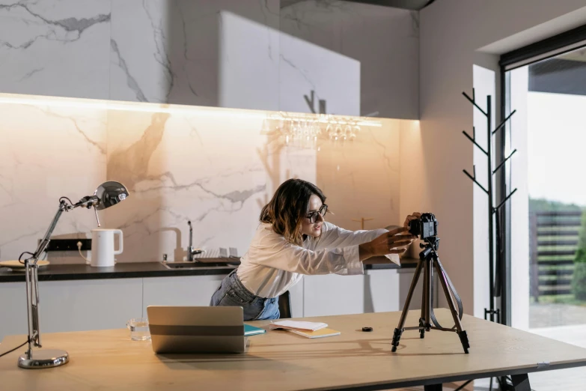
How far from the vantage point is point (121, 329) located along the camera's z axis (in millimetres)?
2287

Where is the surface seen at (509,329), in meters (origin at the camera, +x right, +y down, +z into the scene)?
(0.84, 0.52, 2.31)

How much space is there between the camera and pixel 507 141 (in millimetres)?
3688

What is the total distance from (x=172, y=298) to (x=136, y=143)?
110 centimetres

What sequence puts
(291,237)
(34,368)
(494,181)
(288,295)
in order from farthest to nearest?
1. (494,181)
2. (288,295)
3. (291,237)
4. (34,368)

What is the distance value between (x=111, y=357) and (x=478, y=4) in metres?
2.95

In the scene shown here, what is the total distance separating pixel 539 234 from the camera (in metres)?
3.48

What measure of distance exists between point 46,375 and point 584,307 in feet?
8.75

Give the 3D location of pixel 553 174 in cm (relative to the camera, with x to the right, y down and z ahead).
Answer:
(147, -12, 335)

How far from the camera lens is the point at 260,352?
196 cm

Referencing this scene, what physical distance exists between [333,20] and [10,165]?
2280 millimetres

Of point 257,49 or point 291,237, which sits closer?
point 291,237

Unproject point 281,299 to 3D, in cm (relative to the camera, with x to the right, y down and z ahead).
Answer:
(-6, 52, 296)

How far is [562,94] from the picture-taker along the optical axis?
3.28m

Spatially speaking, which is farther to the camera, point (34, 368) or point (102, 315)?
point (102, 315)

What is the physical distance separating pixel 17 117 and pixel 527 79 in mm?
3123

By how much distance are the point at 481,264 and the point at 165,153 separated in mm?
2167

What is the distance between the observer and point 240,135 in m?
4.13

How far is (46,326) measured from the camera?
10.5ft

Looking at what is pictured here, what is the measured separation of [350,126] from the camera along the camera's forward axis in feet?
14.3

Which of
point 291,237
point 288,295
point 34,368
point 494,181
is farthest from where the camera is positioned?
point 494,181

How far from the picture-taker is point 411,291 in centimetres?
205

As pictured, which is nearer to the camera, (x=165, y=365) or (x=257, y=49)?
(x=165, y=365)
